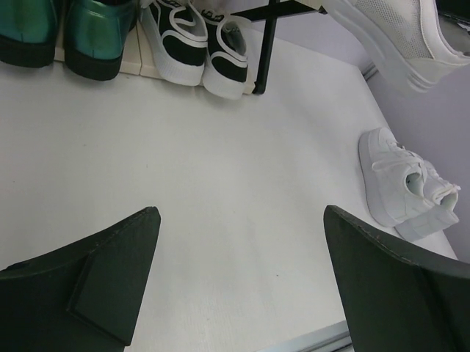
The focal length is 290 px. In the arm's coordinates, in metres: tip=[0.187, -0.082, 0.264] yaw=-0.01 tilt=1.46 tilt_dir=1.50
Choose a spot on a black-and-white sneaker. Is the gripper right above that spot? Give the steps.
Black-and-white sneaker: at (173, 26)
Spot straight below the gripper: (141, 295)
Offset right in the image: about -0.045 m (measured in the arm's xy plane; from this camera angle, the point appears right of the landing spot)
Offset up in the image: about 0.363 m
Image right, in the arm's axes = (cos(yaw), sin(yaw)) = (cos(-0.01), sin(-0.01)) = (1.000, -0.010)
Image up, in the arm's axes = (-sin(yaw), cos(yaw)) = (0.010, 1.000)
Move = offset right * image right + offset up * image up = -0.045 * (1.000, -0.010) + 0.363 * (0.010, 1.000) = (-0.041, 0.363) m
Goal = tip + move = (0.187, -0.082) + (-0.041, 0.363) = (0.146, 0.281) m
Length of the move = sqrt((-0.041)^2 + 0.363^2) = 0.365 m
Lined up (within 0.02 m)? 0.365 >= 0.02, so no
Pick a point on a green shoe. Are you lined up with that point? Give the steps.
Green shoe: at (98, 27)
Spot straight below the gripper: (141, 295)
Offset right in the image: about -0.131 m
Offset up in the image: about 0.284 m
Image right, in the arm's axes = (cos(yaw), sin(yaw)) = (cos(-0.01), sin(-0.01)) = (1.000, -0.010)
Image up, in the arm's axes = (-sin(yaw), cos(yaw)) = (0.010, 1.000)
Move = offset right * image right + offset up * image up = -0.131 * (1.000, -0.010) + 0.284 * (0.010, 1.000) = (-0.128, 0.285) m
Goal = tip + move = (0.187, -0.082) + (-0.128, 0.285) = (0.059, 0.203) m
Length of the move = sqrt((-0.128)^2 + 0.285^2) = 0.312 m
Lined up (within 0.02 m)? 0.312 >= 0.02, so no
